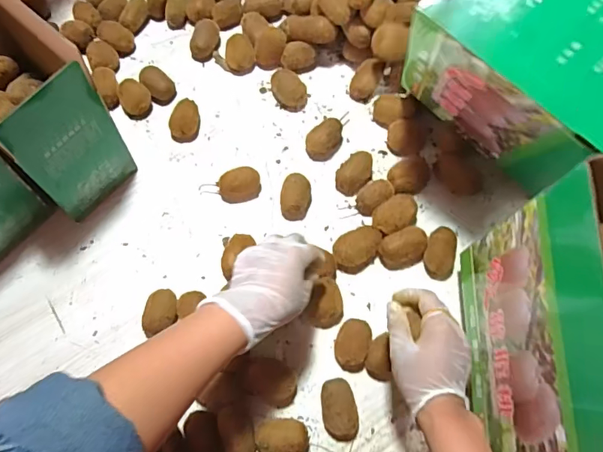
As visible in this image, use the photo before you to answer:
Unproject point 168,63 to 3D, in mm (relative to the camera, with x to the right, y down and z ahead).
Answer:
(-218, -265, 729)

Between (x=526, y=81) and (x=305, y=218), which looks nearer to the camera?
(x=526, y=81)

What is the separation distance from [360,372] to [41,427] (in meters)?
0.387

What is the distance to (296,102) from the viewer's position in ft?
2.319

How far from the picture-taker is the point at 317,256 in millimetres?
515

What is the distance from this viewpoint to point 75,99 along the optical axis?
47.2 cm

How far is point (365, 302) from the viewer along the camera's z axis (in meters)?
0.613

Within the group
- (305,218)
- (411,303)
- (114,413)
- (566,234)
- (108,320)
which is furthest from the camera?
(305,218)

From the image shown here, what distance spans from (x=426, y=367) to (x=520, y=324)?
0.314 ft

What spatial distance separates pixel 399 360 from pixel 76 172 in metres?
0.429

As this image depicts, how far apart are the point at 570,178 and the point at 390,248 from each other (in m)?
0.244

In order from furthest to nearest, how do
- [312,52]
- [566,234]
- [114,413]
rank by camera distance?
1. [312,52]
2. [566,234]
3. [114,413]

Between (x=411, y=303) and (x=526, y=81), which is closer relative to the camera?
(x=526, y=81)

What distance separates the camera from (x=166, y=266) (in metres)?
0.608

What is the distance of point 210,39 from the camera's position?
72.2cm

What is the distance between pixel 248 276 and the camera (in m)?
0.458

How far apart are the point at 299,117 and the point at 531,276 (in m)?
0.396

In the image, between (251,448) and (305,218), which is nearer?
(251,448)

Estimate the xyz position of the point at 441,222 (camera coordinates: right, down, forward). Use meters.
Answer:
(0.184, -0.005, 0.655)

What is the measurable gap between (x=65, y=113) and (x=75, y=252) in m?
0.212

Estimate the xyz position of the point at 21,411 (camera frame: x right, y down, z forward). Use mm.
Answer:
(-186, 124, 281)

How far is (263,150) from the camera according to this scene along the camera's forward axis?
68.4 centimetres

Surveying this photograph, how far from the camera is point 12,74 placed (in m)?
0.592
